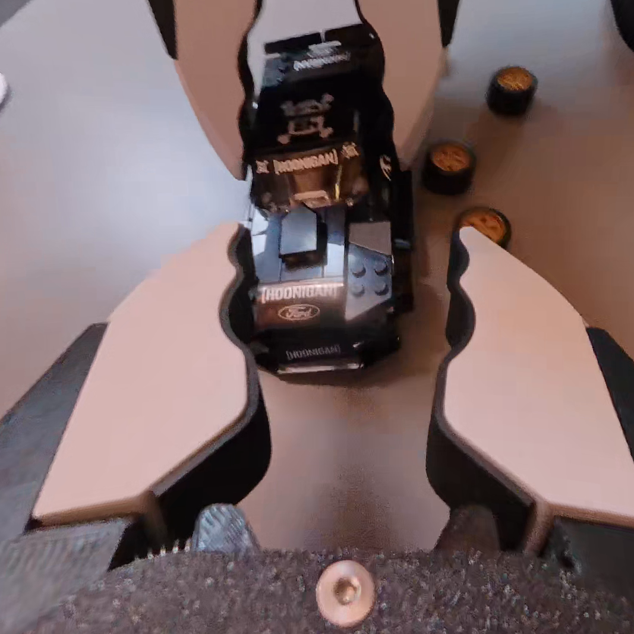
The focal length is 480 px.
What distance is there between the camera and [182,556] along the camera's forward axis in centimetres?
5.6

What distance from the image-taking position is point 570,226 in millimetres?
204

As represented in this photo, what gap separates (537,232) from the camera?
8.07 inches

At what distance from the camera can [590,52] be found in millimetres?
247

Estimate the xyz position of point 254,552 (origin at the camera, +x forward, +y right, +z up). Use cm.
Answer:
(5.6, -0.6, -2.5)

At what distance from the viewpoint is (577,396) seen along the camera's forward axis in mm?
75

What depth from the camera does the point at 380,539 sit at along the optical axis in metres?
0.166

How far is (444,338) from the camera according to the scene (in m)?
0.191

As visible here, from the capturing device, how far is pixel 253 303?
17.7 centimetres

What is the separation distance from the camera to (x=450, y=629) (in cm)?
5.0
